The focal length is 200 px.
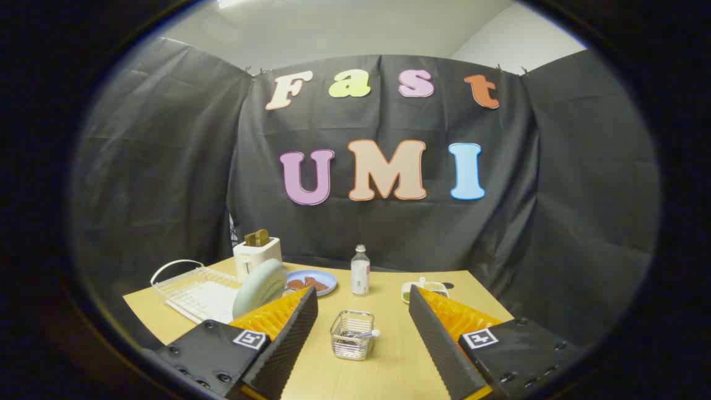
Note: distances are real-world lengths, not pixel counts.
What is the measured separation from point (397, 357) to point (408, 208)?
0.721m

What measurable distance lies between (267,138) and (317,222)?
2.026ft

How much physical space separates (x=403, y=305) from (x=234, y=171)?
1.127m

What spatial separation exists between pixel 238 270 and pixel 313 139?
2.561 ft

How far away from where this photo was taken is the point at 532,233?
66.9 centimetres

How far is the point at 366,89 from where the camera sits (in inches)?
37.11

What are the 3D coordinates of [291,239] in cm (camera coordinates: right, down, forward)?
(-35.1, 23.8, 103.6)

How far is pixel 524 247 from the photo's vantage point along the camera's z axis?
2.261 ft

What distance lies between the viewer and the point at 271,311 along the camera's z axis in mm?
95

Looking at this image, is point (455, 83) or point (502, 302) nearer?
point (502, 302)

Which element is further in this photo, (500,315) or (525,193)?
(525,193)

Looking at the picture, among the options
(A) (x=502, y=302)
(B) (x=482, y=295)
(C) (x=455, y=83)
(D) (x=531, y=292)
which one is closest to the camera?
(B) (x=482, y=295)

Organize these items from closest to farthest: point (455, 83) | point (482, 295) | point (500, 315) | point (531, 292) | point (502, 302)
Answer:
point (500, 315) < point (482, 295) < point (531, 292) < point (502, 302) < point (455, 83)

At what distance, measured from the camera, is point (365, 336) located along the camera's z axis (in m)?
0.266

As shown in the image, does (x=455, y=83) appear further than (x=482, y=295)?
Yes

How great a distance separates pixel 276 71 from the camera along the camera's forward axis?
40.85 inches

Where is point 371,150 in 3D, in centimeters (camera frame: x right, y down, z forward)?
(7.5, -27.0, 94.0)

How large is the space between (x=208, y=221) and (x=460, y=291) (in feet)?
3.930

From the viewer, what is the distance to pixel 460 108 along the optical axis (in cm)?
83.4

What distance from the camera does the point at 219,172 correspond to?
0.926 metres

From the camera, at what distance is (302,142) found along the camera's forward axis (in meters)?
1.005

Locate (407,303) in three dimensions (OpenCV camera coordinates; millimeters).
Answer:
(156, 364, 531)

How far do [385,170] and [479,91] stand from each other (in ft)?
2.499
